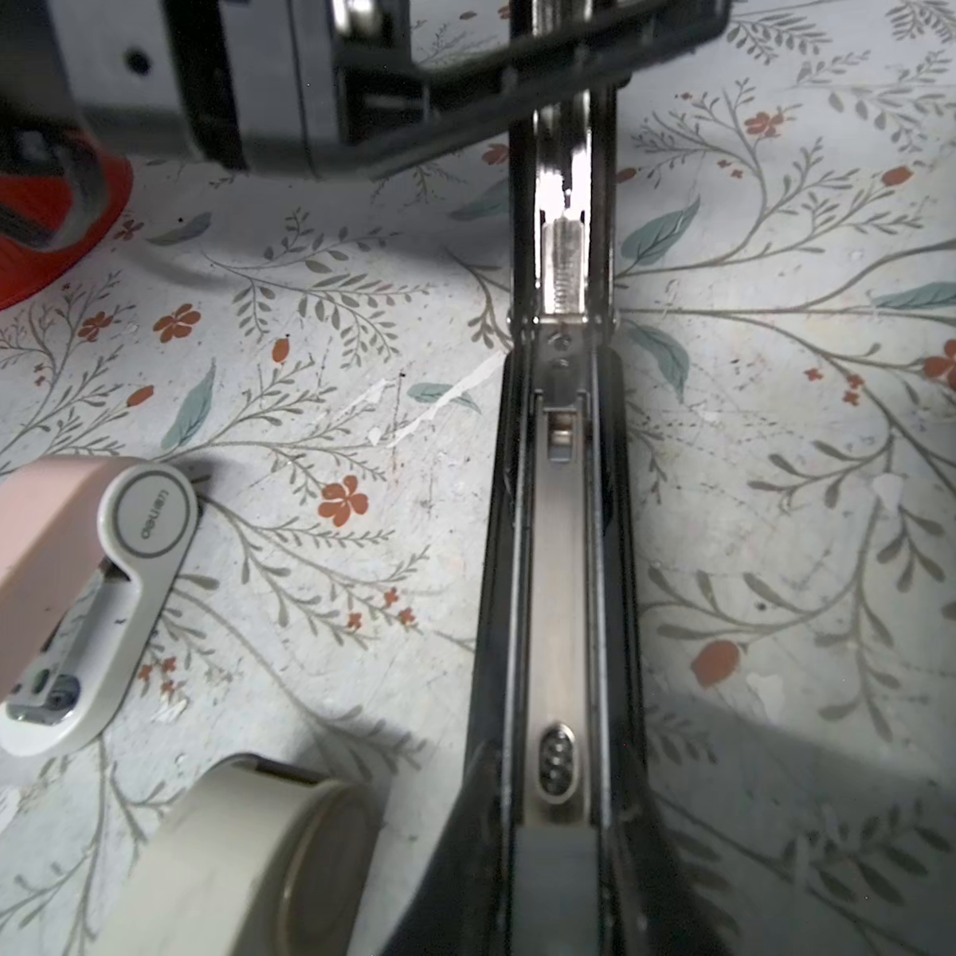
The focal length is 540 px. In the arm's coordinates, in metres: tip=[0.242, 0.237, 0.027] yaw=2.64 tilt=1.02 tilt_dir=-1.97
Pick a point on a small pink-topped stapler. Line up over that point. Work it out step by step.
Small pink-topped stapler: at (14, 635)
Spot straight below the gripper: (566, 777)
Offset right in the image ~ -0.110 m
Offset up in the image ~ 0.024 m
Image right, in the arm's axes = (cos(yaw), sin(yaw)) = (cos(2.64), sin(2.64)) = (-0.877, 0.481)
Image up, in the arm's axes = (-sin(yaw), cos(yaw)) = (-0.481, -0.877)
Move = offset right * image right + offset up * image up = -0.110 * (-0.877, 0.481) + 0.024 * (-0.481, -0.877) = (0.085, -0.074) m
Target = tip + move = (0.242, 0.237) + (0.085, -0.074) = (0.327, 0.163) m
Length of the move = sqrt(0.085**2 + (-0.074)**2) = 0.113 m
Lined up already (within 0.02 m)? 0.113 >= 0.02, so no
